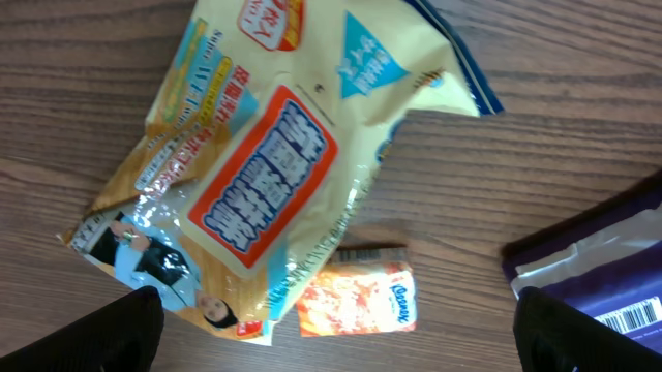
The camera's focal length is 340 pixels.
[request] How far does the packet at pixel (357, 300) sit to either side of the jaws?
[reply] 1.6 cm right to line up with the packet at pixel (357, 300).
[request] What is the depth gap between the gripper fingertips and the packet at pixel (357, 300), along the approach direction only?
[reply] 7.9 cm along the approach axis.
